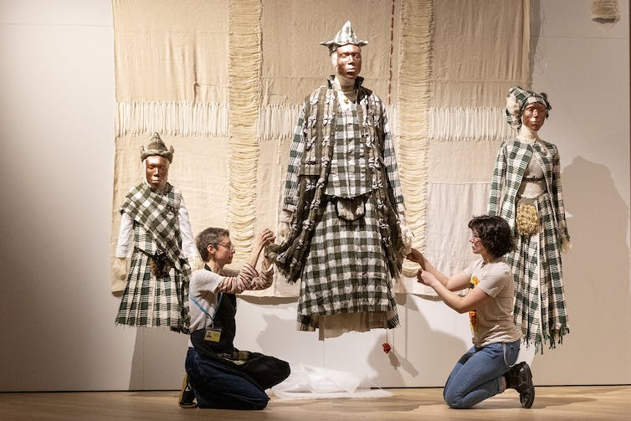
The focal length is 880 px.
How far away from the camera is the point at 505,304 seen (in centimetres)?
427

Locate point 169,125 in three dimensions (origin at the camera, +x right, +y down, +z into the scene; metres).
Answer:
(-0.85, -0.50, 5.15)

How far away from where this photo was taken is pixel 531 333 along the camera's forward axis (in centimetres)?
476

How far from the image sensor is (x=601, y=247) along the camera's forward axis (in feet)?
17.7

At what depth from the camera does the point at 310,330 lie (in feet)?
13.9

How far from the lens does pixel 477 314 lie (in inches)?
170

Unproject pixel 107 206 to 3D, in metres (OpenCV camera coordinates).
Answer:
(-1.21, -0.02, 5.13)

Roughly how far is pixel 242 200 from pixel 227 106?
0.56 metres

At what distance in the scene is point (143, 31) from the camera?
512 centimetres

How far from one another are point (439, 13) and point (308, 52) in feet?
2.74

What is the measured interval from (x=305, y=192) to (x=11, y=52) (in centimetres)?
212

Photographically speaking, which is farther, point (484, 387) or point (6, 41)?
point (6, 41)

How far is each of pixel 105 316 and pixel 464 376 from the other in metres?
2.15

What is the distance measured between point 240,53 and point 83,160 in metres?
1.11

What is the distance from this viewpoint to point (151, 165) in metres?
4.65

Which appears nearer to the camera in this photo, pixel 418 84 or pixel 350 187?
pixel 350 187

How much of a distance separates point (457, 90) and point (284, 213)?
1662 millimetres

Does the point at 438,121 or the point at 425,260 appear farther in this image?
the point at 438,121

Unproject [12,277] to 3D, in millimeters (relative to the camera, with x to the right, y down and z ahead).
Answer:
(-1747, 387, 5086)

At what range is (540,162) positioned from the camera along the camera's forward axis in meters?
4.82

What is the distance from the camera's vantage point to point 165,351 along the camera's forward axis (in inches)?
203
